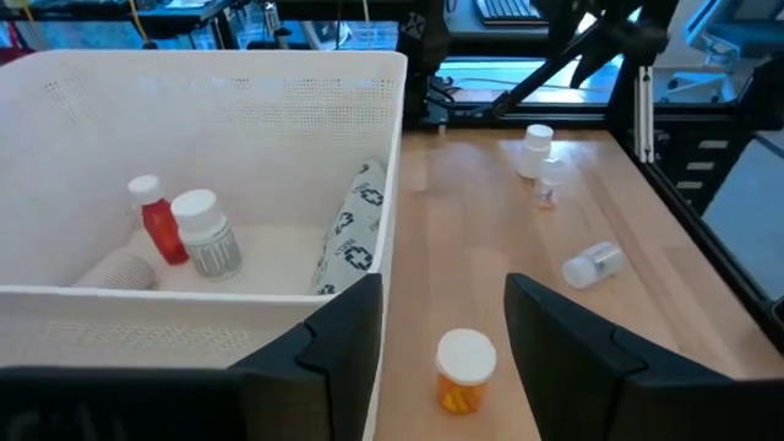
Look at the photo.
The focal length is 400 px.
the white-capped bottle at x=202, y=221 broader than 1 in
Yes
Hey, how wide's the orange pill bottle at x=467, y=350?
1.6 in
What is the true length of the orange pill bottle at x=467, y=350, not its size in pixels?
2.8 in
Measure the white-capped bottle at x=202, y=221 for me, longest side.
3.9 in
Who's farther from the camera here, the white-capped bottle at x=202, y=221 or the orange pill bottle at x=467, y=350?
The white-capped bottle
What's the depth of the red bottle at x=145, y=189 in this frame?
15.8 in
